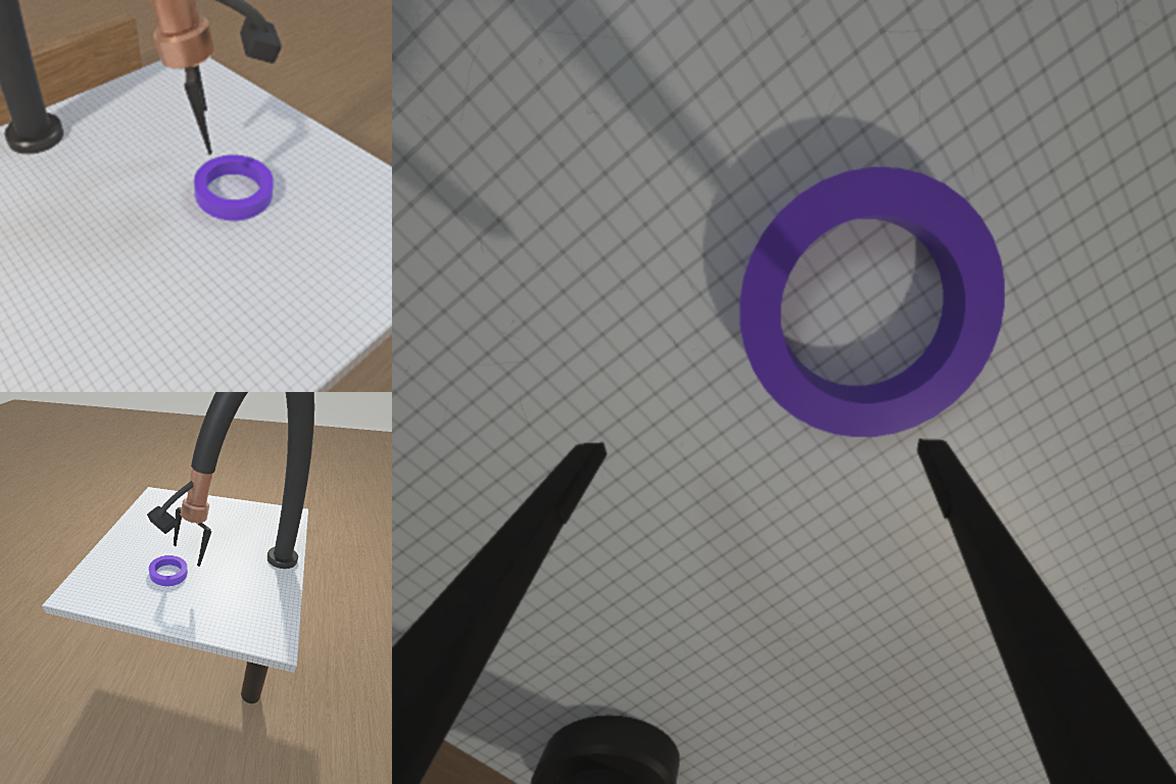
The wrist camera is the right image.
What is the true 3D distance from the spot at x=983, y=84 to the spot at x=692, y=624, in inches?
roughly 12.1 in
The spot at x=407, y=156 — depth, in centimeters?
That's 16.9 cm.
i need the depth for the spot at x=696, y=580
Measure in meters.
Its depth is about 0.242 m.
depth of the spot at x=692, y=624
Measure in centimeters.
Approximately 25.3 cm.
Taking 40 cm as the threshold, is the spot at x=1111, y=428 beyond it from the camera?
No
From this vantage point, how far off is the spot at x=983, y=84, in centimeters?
That's 16.4 cm.
